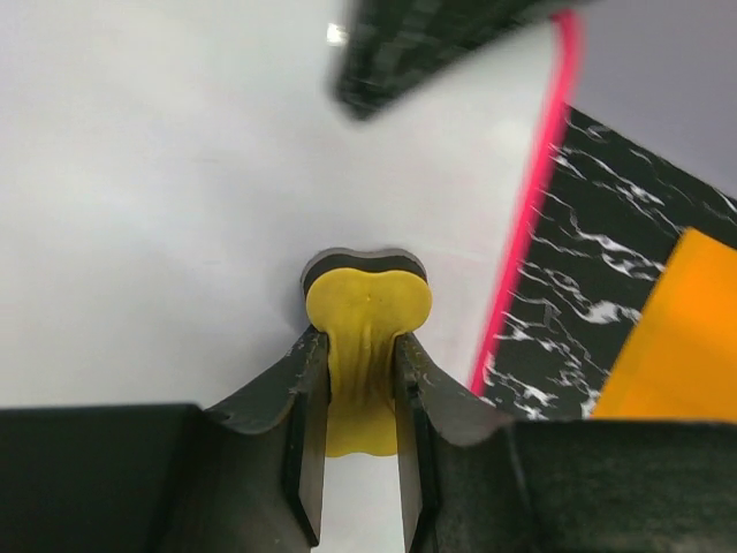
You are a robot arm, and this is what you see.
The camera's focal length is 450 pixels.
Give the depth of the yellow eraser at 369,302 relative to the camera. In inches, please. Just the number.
5.0
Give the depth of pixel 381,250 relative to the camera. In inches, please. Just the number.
5.5
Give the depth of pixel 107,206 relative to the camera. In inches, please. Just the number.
4.7
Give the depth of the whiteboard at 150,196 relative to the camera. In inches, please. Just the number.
4.7
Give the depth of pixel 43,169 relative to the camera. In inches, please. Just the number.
4.5
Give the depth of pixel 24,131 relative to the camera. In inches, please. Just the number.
4.3
